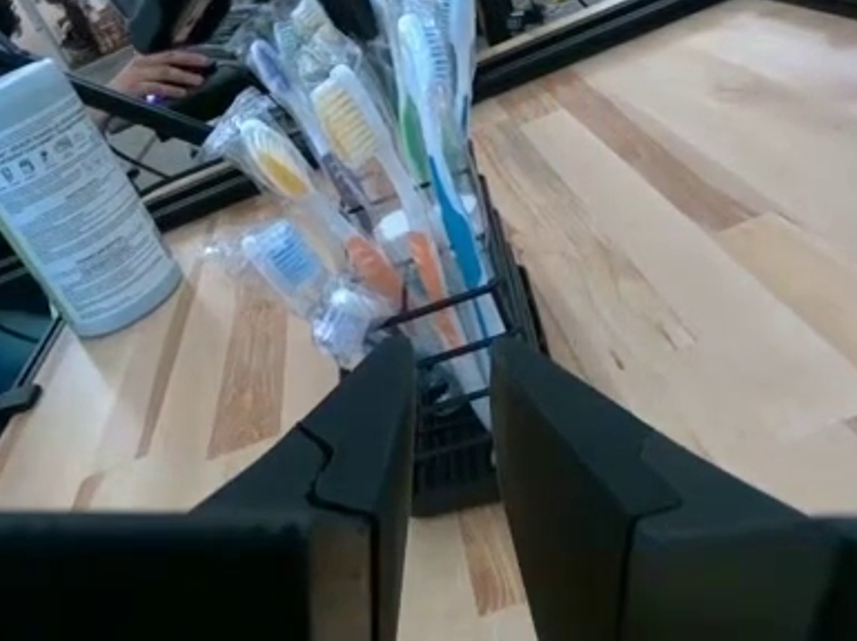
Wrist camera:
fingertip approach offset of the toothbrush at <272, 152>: 0.13 metres.
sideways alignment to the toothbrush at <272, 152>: Left by 0.05 metres.
